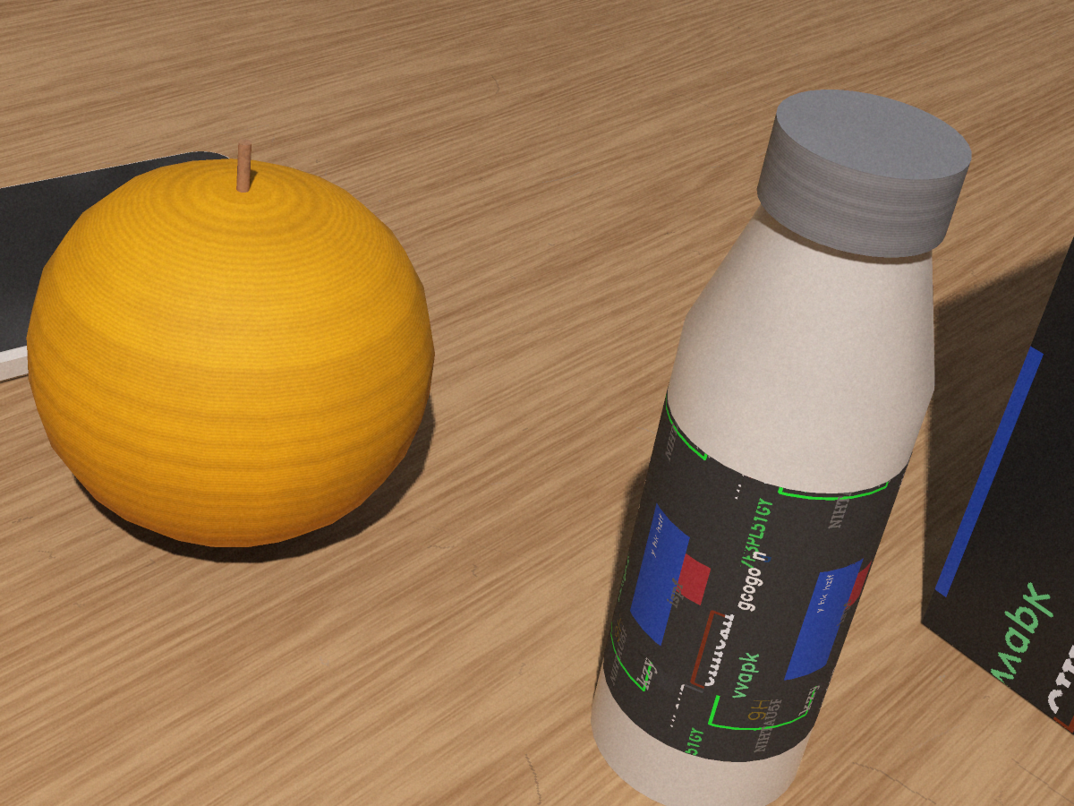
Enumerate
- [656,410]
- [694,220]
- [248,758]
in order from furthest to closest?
[694,220]
[656,410]
[248,758]

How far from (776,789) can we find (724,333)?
0.099m

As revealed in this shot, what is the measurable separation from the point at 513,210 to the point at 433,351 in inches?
6.25

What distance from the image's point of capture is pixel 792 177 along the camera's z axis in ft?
0.761

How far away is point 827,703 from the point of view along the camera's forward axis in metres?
0.323

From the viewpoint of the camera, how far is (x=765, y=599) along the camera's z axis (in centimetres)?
26.3

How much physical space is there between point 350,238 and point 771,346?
0.330 ft

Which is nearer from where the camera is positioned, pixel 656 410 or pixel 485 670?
pixel 485 670

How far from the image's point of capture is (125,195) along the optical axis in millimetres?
308

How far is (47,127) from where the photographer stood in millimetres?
477

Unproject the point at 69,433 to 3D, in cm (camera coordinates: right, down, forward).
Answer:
(-9.0, 0.6, 30.1)

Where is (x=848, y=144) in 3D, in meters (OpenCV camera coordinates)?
(0.046, -0.038, 0.232)

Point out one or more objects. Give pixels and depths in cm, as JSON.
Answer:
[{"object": "bottle", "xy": [779, 454], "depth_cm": 24.6}]

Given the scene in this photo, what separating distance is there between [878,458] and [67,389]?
151mm

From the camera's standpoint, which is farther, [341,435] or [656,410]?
[656,410]

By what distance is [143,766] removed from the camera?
0.931ft

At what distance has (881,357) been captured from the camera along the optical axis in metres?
0.240

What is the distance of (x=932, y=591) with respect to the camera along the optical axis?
14.11 inches
